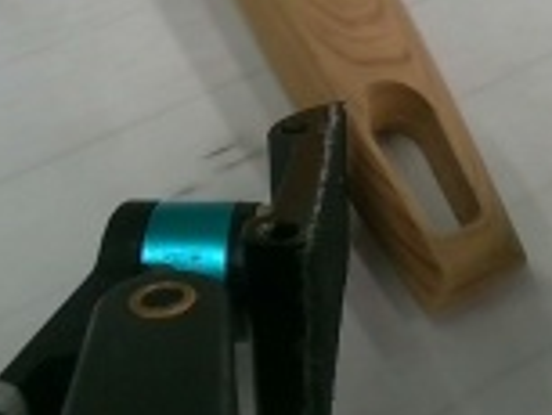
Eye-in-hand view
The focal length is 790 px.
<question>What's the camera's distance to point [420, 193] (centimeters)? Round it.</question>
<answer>About 10 cm.</answer>
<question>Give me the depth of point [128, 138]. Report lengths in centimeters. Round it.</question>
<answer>About 12 cm.</answer>
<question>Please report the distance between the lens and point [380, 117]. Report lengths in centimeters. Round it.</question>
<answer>About 10 cm.</answer>
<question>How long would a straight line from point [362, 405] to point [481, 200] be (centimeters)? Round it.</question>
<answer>About 3 cm.</answer>
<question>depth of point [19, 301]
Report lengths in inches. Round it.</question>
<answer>About 4 in.</answer>
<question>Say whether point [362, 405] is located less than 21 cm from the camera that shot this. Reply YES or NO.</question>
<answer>YES.</answer>
